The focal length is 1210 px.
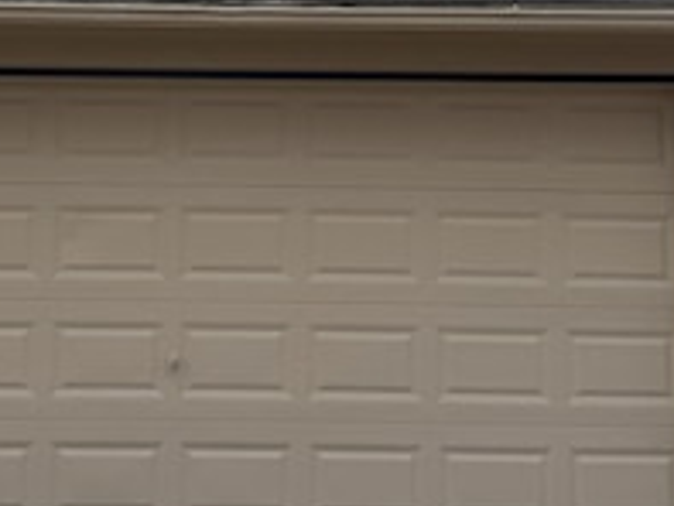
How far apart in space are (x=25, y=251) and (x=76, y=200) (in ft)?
1.07

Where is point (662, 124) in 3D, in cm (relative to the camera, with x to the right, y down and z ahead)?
(143, -58, 585)

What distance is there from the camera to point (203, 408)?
5.45 metres

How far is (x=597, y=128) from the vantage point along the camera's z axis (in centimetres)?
580

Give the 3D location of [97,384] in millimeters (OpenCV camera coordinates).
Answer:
(-1074, 593, 5356)

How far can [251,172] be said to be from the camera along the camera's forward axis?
18.0 feet

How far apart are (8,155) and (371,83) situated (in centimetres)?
167

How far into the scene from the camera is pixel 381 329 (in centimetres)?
559

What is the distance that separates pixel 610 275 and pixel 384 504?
57.0 inches

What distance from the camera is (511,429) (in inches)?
224

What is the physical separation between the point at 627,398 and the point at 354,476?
127 cm

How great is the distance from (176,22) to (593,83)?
1952mm

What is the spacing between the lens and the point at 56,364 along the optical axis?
5309mm

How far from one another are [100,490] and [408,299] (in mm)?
1630

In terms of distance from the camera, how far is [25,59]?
5.23 m

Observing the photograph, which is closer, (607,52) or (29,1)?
(29,1)

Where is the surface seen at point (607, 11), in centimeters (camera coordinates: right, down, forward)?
(108, -100, 530)

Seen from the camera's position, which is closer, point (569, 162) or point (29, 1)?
point (29, 1)

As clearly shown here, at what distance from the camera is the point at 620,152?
19.1 feet

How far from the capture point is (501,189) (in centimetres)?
571
